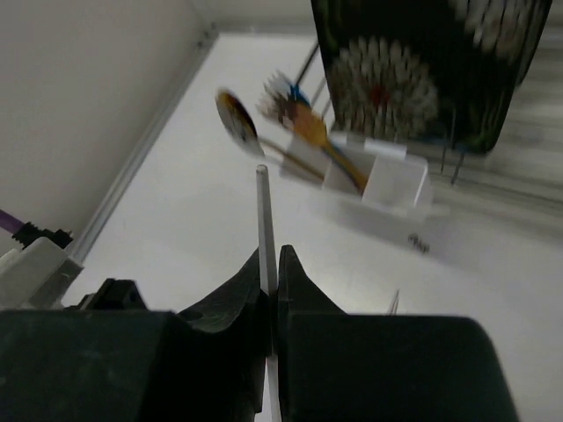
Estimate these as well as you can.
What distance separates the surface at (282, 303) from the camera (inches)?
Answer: roughly 3.3 inches
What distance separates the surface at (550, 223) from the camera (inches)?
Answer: roughly 14.8 inches
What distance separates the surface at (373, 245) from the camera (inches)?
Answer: roughly 17.5 inches
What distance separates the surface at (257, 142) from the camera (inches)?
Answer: roughly 12.9 inches
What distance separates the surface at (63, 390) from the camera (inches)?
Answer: roughly 1.2 inches
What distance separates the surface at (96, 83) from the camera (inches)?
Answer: roughly 26.5 inches
